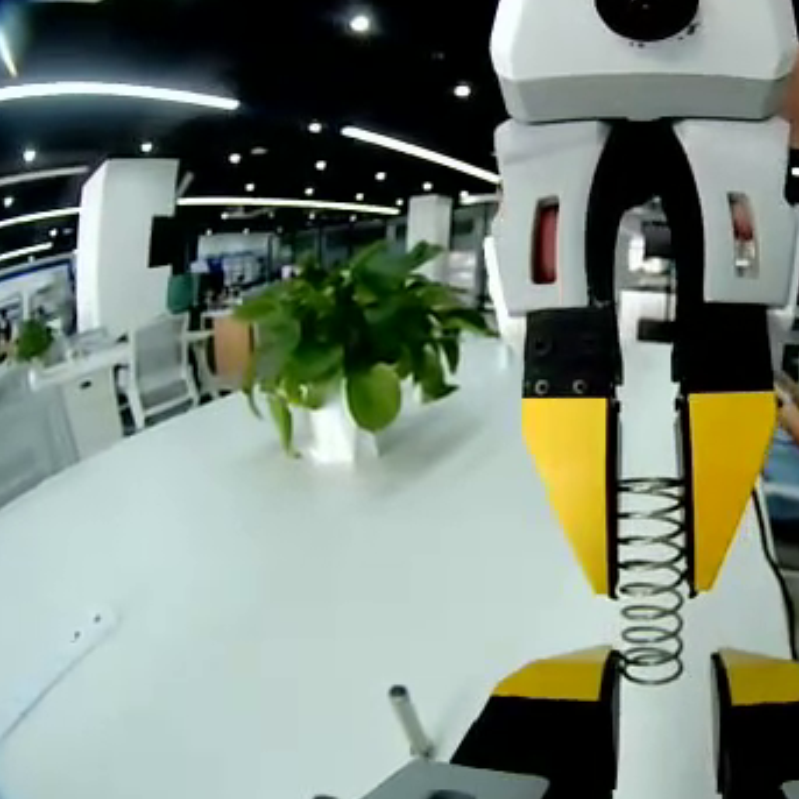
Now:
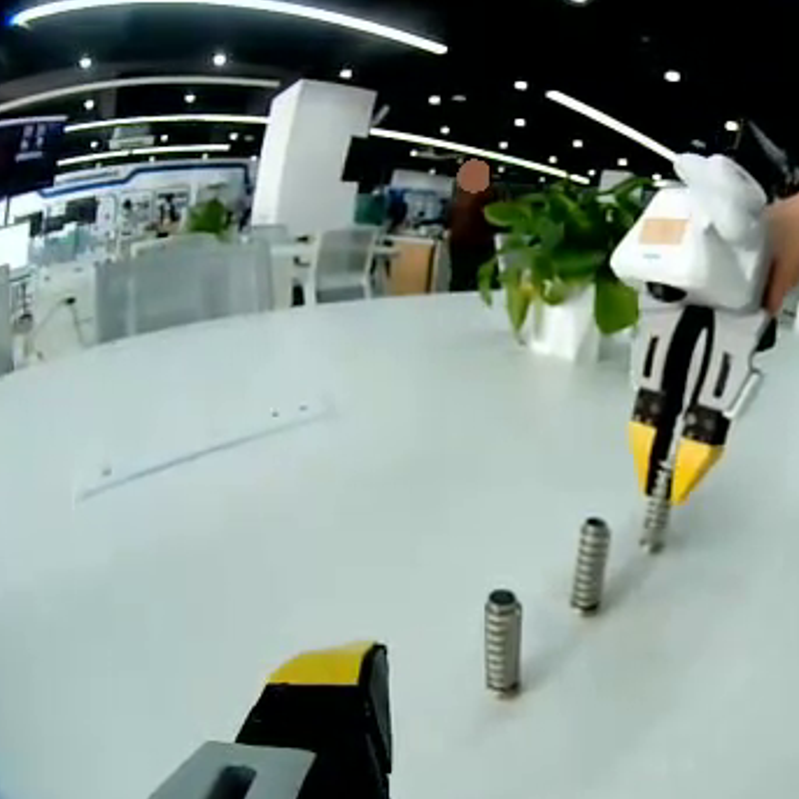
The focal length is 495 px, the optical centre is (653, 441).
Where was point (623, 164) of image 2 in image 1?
[428, 188]
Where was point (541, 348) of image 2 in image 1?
[319, 456]
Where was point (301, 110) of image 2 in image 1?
[109, 194]
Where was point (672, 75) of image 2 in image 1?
[462, 90]
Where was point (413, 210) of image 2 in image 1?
[231, 276]
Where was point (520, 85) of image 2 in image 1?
[315, 127]
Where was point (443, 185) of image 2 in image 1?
[259, 242]
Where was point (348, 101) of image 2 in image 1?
[152, 175]
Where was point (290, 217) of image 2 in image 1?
[110, 316]
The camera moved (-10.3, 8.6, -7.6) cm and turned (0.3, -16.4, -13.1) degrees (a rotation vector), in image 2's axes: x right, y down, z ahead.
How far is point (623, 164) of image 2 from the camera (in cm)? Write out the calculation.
In image 1: (428, 188)
Lens distortion: too large to triangulate
Depth by eye ≈ 576.0 cm
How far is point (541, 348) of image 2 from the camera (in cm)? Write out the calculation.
In image 1: (319, 456)
Lens distortion: too large to triangulate
Depth by eye ≈ 76.3 cm
